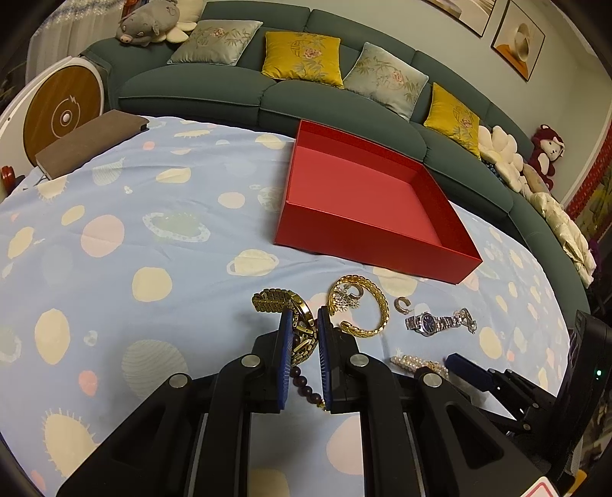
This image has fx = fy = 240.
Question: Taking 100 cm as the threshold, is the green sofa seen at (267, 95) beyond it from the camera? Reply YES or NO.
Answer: NO.

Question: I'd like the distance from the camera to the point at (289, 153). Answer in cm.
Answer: Around 34.3 cm.

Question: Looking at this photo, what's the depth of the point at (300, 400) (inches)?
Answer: The camera is 5.5 in from the point at (300, 400).

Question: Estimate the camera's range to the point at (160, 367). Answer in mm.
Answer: Maybe 123 mm.

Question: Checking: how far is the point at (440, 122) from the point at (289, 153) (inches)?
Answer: Roughly 47.1 in.

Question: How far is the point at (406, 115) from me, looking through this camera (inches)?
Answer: It's roughly 40.8 in from the lens.

